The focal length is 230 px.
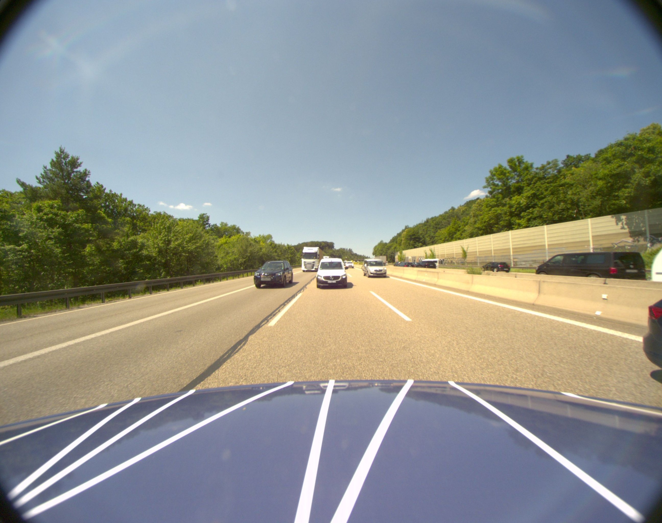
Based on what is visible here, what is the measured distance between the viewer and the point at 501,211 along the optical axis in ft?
127

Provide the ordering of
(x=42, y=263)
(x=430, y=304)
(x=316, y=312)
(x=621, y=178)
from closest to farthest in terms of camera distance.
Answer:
1. (x=316, y=312)
2. (x=430, y=304)
3. (x=42, y=263)
4. (x=621, y=178)

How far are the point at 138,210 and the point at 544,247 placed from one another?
6609 centimetres

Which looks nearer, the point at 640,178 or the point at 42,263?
the point at 42,263

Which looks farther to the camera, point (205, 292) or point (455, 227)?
point (455, 227)

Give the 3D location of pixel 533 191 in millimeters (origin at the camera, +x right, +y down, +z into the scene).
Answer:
(28934, -10338, 33370)

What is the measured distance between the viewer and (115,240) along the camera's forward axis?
19.4 meters

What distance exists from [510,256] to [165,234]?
44.6 metres

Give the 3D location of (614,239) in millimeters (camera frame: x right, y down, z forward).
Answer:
(31914, -2748, 26335)

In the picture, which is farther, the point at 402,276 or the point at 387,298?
the point at 402,276

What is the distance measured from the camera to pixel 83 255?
17.8m

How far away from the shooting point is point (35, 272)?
42.4ft

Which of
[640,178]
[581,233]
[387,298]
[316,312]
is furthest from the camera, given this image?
[581,233]

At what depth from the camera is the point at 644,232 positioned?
24510mm

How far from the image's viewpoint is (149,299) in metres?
11.3

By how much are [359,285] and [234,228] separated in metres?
68.3

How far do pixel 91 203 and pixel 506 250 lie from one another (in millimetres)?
49384

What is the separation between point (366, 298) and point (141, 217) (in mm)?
50447

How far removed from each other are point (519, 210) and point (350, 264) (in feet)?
111

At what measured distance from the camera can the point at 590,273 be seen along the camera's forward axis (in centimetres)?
1273

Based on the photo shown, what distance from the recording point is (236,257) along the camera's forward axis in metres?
40.9

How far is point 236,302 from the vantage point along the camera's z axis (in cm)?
982

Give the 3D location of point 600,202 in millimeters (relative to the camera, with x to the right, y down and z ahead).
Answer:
(31238, -7156, 27075)
